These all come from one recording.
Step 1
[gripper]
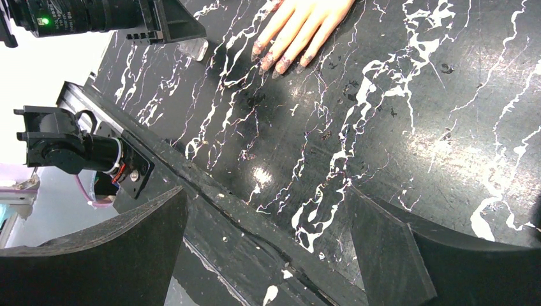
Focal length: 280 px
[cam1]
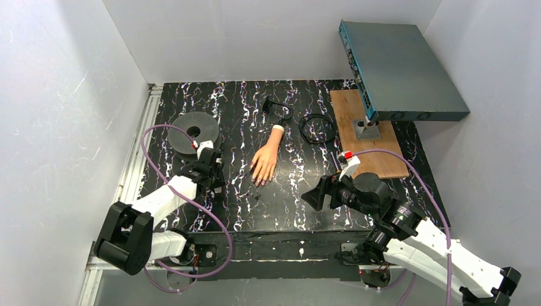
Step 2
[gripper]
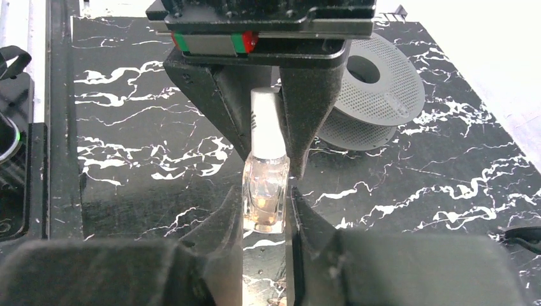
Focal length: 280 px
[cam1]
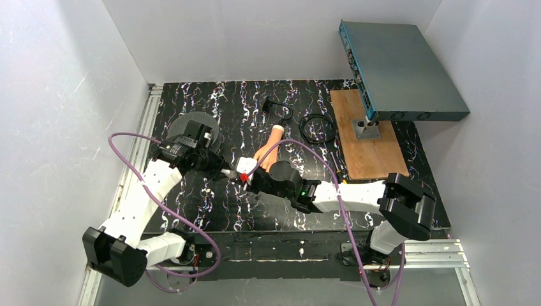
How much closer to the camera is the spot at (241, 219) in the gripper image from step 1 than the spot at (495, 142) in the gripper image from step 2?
0.149 m

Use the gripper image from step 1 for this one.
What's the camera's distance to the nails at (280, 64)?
Around 0.343 m

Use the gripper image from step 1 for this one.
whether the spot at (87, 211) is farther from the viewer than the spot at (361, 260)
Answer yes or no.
Yes

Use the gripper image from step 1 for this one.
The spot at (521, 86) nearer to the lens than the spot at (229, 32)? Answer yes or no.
Yes

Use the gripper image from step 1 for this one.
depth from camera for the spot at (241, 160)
Around 0.367 m

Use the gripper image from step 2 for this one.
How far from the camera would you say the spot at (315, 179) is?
Around 0.362 m

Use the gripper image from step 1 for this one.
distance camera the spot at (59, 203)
Around 0.604 m

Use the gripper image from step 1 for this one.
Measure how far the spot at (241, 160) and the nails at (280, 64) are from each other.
Around 0.133 m

